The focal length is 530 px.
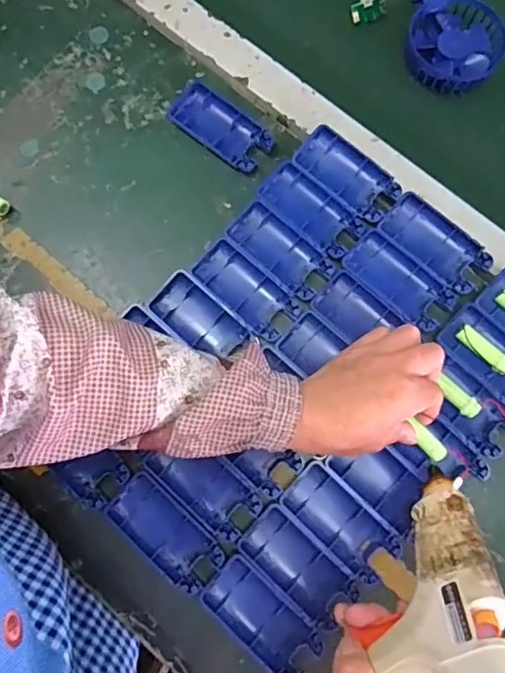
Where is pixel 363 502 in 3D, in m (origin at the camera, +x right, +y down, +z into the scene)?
(0.086, 0.127, 0.417)

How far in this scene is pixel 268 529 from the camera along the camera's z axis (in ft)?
1.402

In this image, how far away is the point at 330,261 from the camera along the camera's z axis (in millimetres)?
449

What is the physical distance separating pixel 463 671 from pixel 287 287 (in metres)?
0.279

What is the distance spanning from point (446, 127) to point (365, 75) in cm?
10.8

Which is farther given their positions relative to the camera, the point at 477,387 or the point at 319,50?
the point at 319,50

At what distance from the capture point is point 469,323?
441 millimetres

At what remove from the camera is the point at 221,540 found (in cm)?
41.8

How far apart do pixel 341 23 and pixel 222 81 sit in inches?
5.81

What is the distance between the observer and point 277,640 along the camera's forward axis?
413 millimetres

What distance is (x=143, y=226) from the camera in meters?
0.468

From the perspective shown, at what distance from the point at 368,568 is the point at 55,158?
0.436 m

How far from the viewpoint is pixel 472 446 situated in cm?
42.4

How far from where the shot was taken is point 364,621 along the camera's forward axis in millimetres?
349

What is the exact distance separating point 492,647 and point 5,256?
449mm

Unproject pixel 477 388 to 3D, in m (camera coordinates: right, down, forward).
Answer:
(0.181, 0.041, 0.431)

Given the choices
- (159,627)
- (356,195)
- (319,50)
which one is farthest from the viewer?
(319,50)

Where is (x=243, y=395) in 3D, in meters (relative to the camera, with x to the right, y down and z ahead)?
(-0.006, 0.037, 0.347)

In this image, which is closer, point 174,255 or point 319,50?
point 174,255

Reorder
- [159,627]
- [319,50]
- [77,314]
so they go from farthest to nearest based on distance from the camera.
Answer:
[319,50]
[159,627]
[77,314]

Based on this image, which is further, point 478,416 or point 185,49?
point 185,49

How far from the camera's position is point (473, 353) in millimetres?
437

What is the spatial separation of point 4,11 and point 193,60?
192mm
